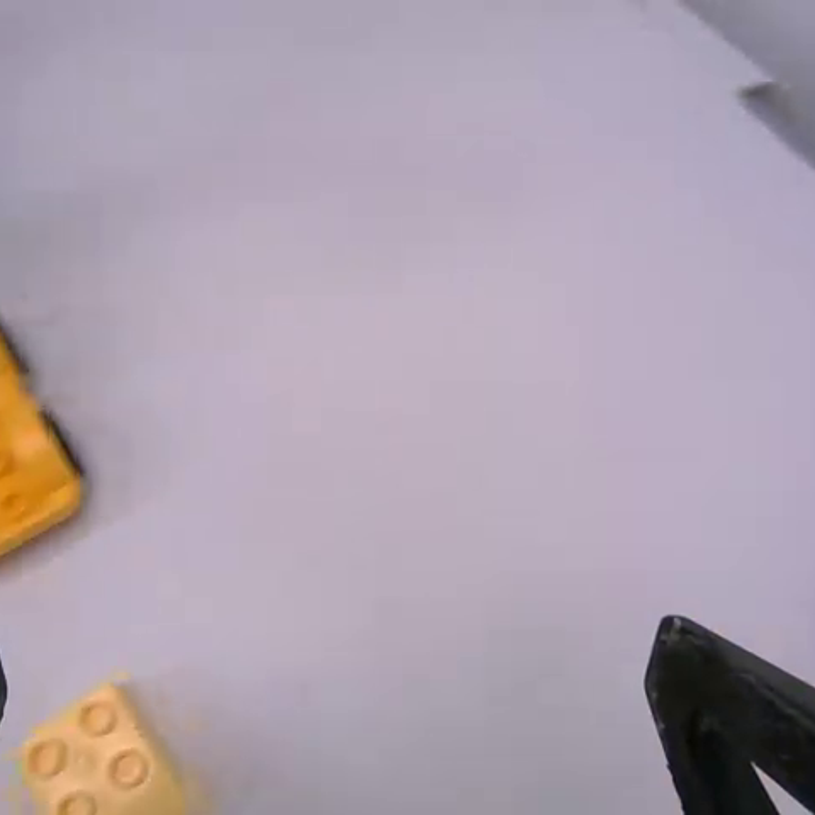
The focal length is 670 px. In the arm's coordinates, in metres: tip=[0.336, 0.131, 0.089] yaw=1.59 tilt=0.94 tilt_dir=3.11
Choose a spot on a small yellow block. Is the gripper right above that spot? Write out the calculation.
Small yellow block: at (92, 763)
Going straight down, the gripper lands at: (303, 717)
Offset right in the picture ≈ -0.059 m
Offset up in the picture ≈ -0.013 m
Picture right, in the arm's axes = (cos(yaw), sin(yaw)) = (cos(1.59), sin(1.59)) = (-0.019, 1.000)
Picture up, in the arm's axes = (-sin(yaw), cos(yaw)) = (-1.000, -0.019)
Move = offset right × picture right + offset up × picture up = -0.059 × (-0.019, 1.000) + (-0.013) × (-1.000, -0.019) = (0.014, -0.059) m
Target = tip + move = (0.336, 0.131) + (0.014, -0.059) = (0.350, 0.072) m
Length of the move = √(0.014² + (-0.059)²) = 0.061 m
Lined up (within 0.02 m)? 0.061 ≥ 0.02, so no
